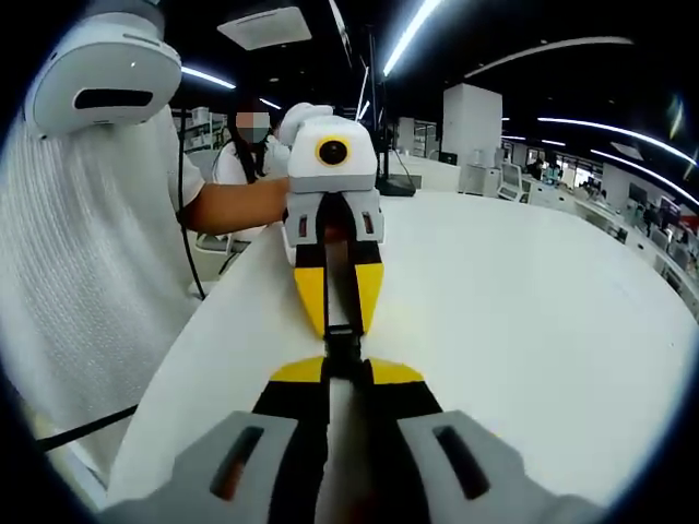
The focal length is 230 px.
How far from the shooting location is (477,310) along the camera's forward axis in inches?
6.71

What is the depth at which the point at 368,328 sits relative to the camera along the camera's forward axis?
14.7 cm

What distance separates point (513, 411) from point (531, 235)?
1.256 feet

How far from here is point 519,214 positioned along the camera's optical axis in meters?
0.468

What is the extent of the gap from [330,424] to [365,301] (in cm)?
8.2

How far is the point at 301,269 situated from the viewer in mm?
162

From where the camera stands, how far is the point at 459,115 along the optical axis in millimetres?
3698

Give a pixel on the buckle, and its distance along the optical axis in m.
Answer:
(341, 347), 0.138 m

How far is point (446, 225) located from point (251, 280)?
306mm

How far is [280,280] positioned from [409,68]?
541.7 centimetres

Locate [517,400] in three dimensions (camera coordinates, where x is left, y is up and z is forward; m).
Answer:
(-0.102, -0.086, 0.092)

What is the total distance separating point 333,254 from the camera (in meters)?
0.242

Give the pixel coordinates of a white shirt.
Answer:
[87, 251]

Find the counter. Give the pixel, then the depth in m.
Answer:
(524, 317), 0.155 m

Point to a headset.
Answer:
(104, 71)

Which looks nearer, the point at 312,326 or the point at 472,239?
the point at 312,326

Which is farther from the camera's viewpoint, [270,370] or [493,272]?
[493,272]

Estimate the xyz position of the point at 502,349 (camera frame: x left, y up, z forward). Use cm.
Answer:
(-11.1, -6.5, 12.9)

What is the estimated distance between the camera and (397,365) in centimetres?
10.2

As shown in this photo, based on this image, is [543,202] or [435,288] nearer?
[435,288]

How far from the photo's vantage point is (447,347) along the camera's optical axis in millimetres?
139
